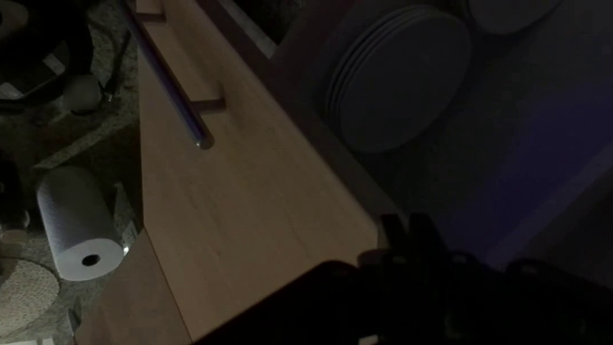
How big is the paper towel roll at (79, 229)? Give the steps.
Actual size ≈ 30.9 cm
Opposite edges: (59, 168), (95, 277)
Size in the image = sqrt((95 - 59)^2 + (277 - 168)^2) = 115 px
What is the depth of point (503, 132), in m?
0.619
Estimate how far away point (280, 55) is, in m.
0.520
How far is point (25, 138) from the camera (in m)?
1.005
